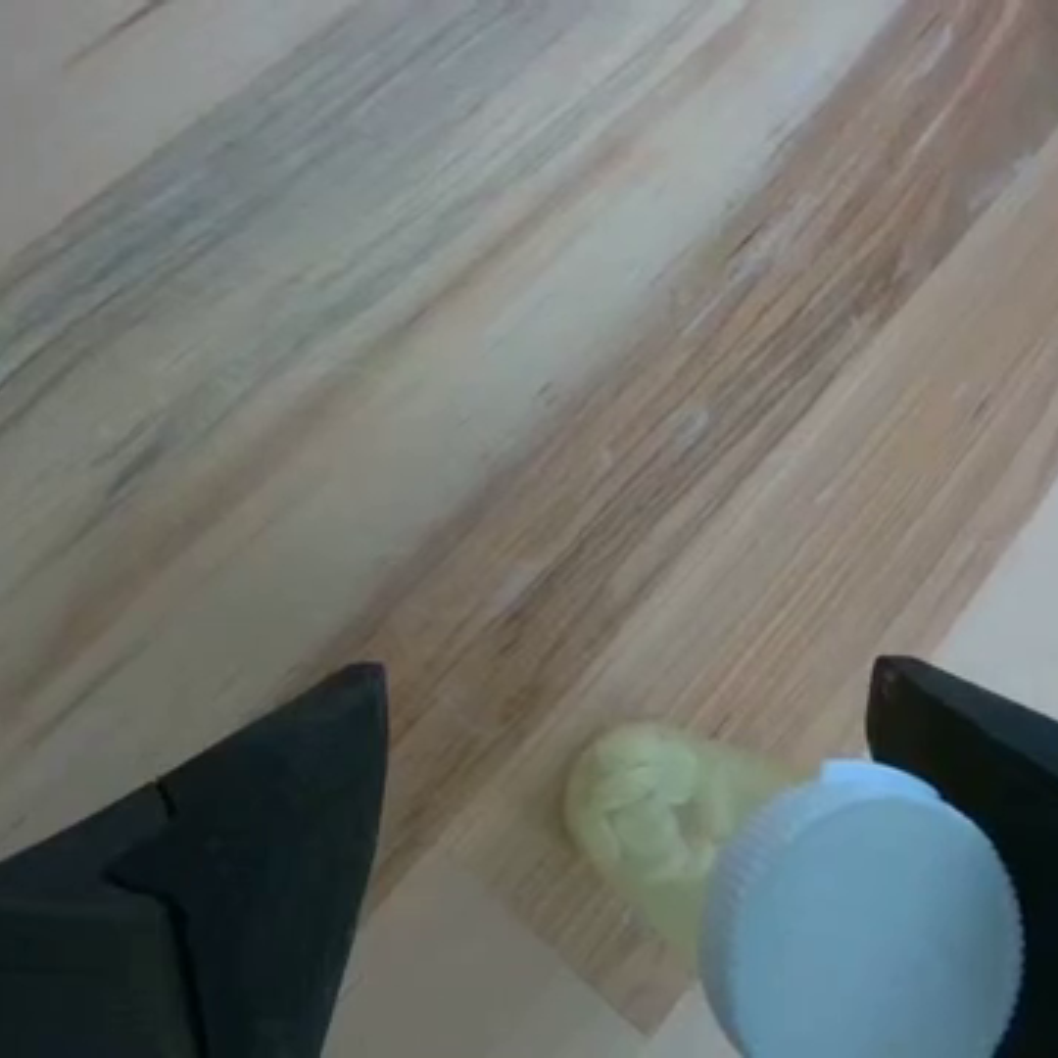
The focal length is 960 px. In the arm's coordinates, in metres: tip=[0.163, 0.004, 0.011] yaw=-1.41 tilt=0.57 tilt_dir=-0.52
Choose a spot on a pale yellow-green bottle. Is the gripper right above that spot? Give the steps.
Pale yellow-green bottle: pixel (841, 900)
Going straight down, the gripper lands at: (549, 690)
Error right in the picture: about -0.009 m (measured parallel to the ground, though from here the point appears right of the landing spot)
Error up in the picture: about -0.009 m
Picture right, in the arm's axes = (cos(yaw), sin(yaw)) = (cos(-1.41), sin(-1.41)) = (0.160, -0.987)
Picture up, in the arm's axes = (-sin(yaw), cos(yaw)) = (0.987, 0.160)
Move = error right * picture right + error up * picture up = -0.009 * (0.160, -0.987) + (-0.009) * (0.987, 0.160) = (-0.010, 0.007) m
Goal = tip + move = (0.163, 0.004) + (-0.010, 0.007) = (0.153, 0.011) m
Length of the move = sqrt((-0.010)^2 + 0.007^2) = 0.012 m
Lined up (within 0.02 m)? 0.012 < 0.02, so yes
